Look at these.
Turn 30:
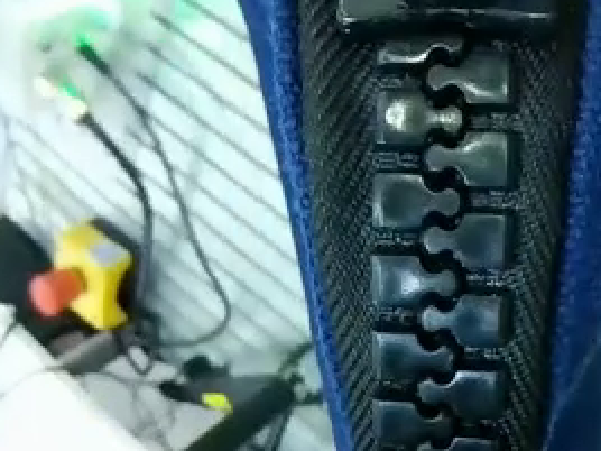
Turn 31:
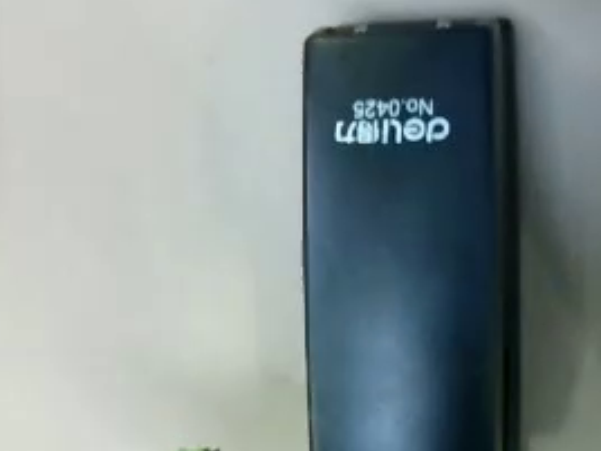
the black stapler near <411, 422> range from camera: 118 millimetres.
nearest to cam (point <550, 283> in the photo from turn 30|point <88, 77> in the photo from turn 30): Point <550, 283> in the photo from turn 30.
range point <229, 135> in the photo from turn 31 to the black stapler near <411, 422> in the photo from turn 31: 68 millimetres.
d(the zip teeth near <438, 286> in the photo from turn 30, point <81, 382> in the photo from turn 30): 789 millimetres.
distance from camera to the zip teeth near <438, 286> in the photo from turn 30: 75 millimetres.
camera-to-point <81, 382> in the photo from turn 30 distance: 811 millimetres.
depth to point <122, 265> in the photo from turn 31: 171 millimetres.
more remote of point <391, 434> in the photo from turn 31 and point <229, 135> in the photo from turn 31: Point <229, 135> in the photo from turn 31.
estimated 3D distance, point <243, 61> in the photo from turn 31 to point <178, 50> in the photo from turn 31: 14 millimetres.
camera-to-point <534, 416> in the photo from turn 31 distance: 153 millimetres.
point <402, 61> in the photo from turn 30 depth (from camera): 72 millimetres.
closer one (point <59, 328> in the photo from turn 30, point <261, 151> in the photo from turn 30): Point <261, 151> in the photo from turn 30.
